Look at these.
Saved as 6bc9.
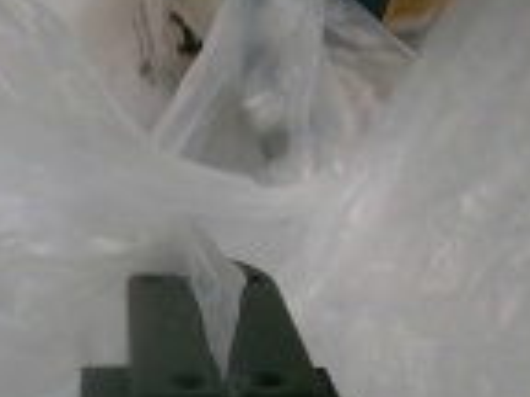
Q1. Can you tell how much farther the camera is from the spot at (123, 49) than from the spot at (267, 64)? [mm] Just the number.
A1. 80

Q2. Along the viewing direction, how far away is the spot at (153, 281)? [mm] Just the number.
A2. 113

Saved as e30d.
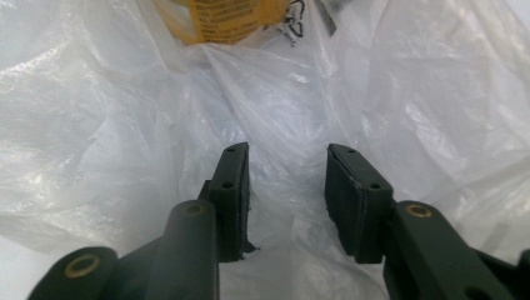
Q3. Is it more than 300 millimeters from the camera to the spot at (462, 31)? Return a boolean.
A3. False

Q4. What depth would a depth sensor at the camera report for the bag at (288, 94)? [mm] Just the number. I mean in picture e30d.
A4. 131

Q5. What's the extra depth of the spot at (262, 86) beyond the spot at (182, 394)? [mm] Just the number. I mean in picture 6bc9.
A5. 76

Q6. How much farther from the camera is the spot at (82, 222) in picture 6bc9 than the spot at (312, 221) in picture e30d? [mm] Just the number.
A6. 21

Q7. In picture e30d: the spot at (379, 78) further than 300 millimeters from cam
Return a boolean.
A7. False

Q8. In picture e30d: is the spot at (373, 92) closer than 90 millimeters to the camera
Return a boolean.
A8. False

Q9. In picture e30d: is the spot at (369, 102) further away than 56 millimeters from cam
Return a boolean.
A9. True

